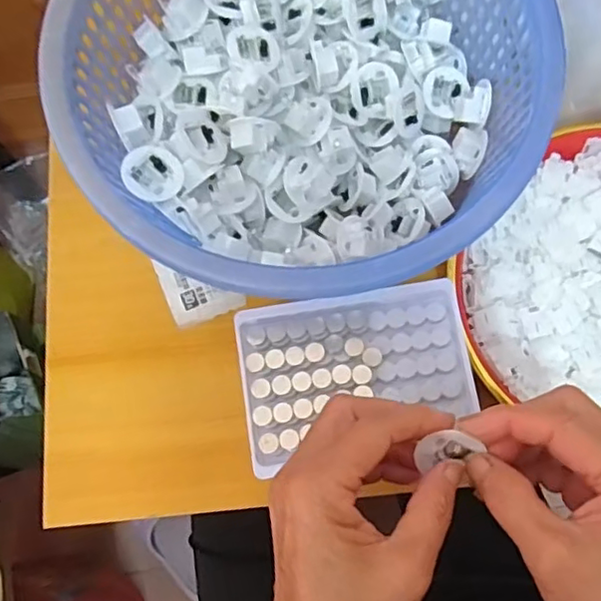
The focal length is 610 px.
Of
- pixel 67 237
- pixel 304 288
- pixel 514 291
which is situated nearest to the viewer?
pixel 304 288

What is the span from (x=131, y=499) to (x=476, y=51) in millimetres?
366

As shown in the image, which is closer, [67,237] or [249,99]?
[249,99]

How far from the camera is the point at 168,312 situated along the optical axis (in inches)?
16.45

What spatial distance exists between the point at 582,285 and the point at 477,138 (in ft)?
0.384

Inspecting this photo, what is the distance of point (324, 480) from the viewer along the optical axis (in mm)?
228

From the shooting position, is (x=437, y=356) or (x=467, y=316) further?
(x=467, y=316)

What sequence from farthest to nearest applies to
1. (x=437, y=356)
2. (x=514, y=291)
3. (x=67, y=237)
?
(x=67, y=237) → (x=514, y=291) → (x=437, y=356)

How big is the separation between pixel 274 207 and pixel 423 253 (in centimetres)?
11.5

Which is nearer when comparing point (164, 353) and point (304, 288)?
point (304, 288)

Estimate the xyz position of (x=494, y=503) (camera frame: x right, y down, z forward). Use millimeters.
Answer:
(81, 86, 240)

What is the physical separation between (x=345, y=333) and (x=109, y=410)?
16.4 cm

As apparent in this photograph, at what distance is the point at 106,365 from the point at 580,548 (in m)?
0.308

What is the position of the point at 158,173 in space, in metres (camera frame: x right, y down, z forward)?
(-0.079, -0.070, 0.367)

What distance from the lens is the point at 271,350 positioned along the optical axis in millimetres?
348

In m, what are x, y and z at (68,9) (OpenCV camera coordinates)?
(-0.125, -0.157, 0.367)

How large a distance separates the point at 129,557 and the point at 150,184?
0.667 meters

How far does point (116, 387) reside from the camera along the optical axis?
1.327 ft

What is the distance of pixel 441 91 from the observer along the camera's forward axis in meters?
0.416

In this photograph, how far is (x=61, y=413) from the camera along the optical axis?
39.9 centimetres

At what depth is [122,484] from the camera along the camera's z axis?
0.385 metres

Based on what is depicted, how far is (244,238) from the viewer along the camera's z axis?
1.251ft

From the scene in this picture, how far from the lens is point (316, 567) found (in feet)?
0.728
